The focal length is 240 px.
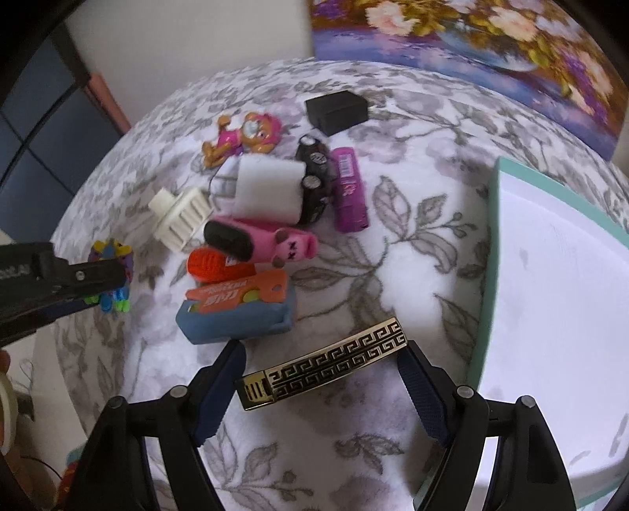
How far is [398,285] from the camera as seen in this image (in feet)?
0.441

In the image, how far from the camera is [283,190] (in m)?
0.139

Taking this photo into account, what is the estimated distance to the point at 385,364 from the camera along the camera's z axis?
118mm

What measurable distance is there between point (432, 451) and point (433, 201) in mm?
159

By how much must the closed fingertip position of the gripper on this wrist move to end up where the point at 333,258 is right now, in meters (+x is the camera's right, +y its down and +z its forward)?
(0.008, -0.048, 0.020)

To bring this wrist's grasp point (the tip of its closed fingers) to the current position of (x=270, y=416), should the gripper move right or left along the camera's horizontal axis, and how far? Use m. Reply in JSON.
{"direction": "left", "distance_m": 0.028}

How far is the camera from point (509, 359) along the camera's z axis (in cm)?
10.0

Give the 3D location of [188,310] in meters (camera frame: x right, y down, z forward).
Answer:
(-0.071, 0.018, 0.118)

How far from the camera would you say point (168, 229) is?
0.513 ft

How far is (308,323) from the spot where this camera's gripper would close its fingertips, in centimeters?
1.4

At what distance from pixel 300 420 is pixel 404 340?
70mm

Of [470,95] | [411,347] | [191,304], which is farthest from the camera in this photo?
[470,95]

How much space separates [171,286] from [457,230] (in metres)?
0.214

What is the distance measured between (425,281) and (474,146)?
0.149m

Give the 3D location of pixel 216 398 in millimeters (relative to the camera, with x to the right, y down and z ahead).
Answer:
(-37, 45, 75)

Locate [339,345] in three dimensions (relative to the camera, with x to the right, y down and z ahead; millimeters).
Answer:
(9, 30, 102)

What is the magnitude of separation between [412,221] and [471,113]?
0.187 m

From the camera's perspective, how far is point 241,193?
0.429 ft

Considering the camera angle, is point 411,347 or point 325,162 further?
point 325,162

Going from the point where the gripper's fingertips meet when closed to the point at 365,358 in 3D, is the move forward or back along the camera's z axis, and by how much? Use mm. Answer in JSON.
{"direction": "back", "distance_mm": 29}

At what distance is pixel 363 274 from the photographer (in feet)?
0.463

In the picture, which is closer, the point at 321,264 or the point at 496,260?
the point at 496,260

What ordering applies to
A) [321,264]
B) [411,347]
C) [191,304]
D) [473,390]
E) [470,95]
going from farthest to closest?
1. [470,95]
2. [321,264]
3. [191,304]
4. [411,347]
5. [473,390]

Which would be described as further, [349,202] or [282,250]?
[349,202]

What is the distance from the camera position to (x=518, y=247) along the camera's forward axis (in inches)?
4.85

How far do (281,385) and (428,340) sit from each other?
0.080m

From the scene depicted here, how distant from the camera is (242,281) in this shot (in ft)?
0.415
